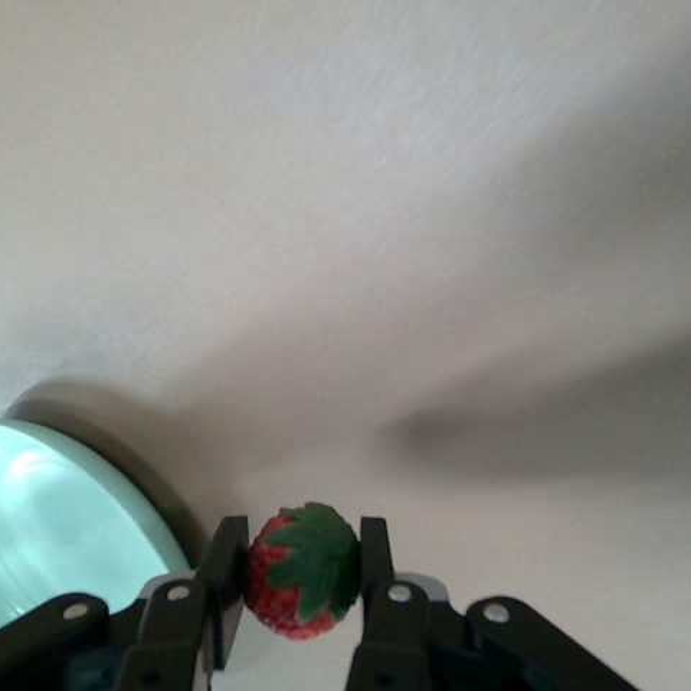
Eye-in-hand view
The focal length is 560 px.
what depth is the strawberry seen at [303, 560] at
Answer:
The strawberry seen at [303, 560] appears at a camera distance of 5.4 in.
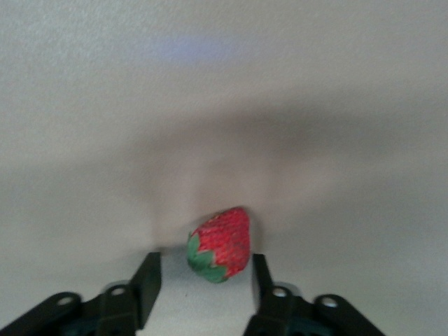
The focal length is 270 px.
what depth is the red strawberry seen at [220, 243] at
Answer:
The red strawberry seen at [220, 243] appears at a camera distance of 5.1 in.
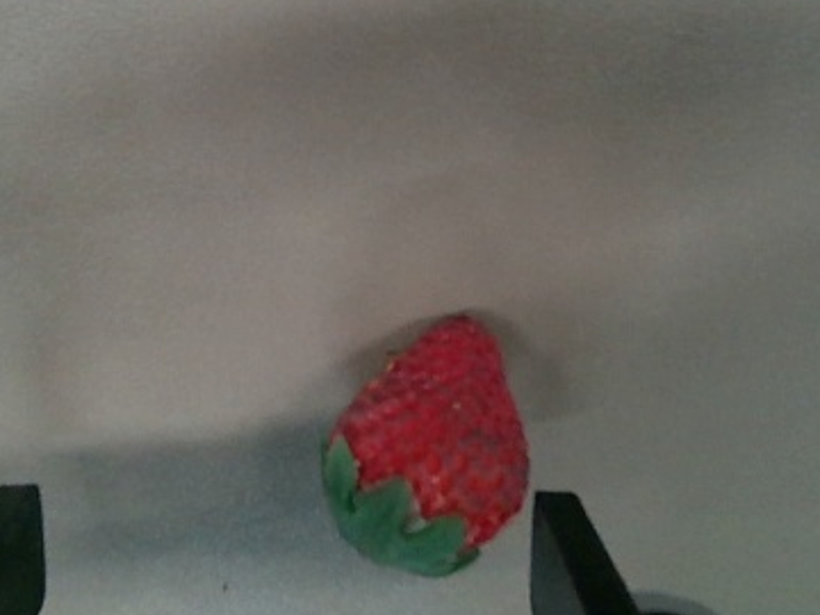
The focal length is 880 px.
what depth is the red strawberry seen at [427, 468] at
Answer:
The red strawberry seen at [427, 468] appears at a camera distance of 5.2 in.
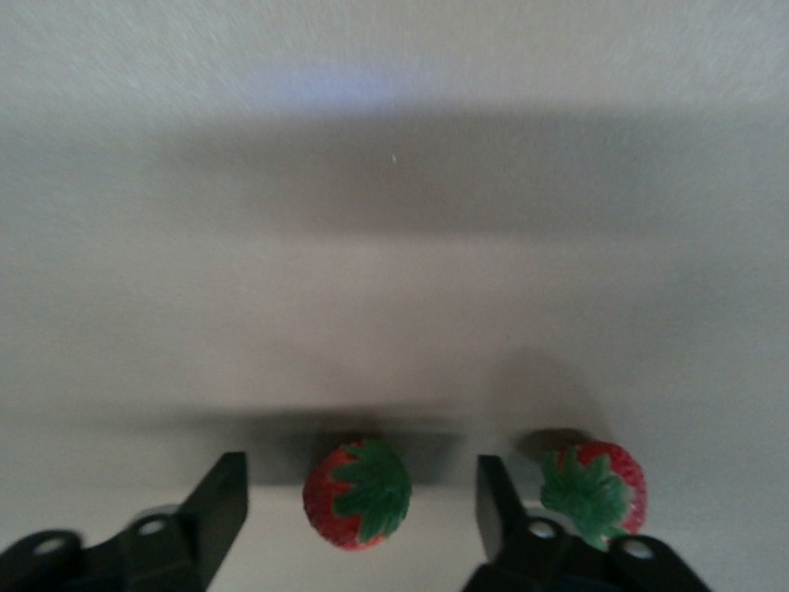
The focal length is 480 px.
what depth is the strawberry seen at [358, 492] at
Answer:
The strawberry seen at [358, 492] appears at a camera distance of 5.5 in.
